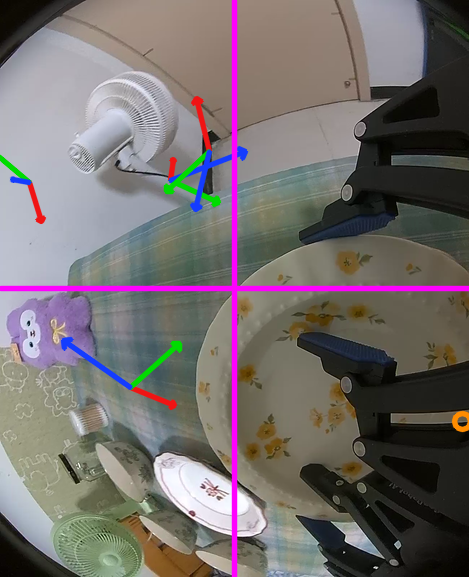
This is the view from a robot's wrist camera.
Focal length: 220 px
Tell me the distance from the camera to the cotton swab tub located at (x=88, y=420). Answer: 29.0 cm
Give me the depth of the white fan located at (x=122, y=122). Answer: 34.1 cm
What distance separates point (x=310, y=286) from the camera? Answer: 10.5 cm
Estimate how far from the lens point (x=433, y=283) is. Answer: 7.4 cm
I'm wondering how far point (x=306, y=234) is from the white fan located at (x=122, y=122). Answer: 53.3 cm
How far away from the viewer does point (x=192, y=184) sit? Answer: 94.6 cm
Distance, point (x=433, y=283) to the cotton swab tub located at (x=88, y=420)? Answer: 51.4 cm
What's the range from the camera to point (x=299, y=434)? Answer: 13.0 cm
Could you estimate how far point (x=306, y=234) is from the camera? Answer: 10.5 cm
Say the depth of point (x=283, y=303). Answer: 11.2 cm
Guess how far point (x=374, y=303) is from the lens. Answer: 9.7 cm
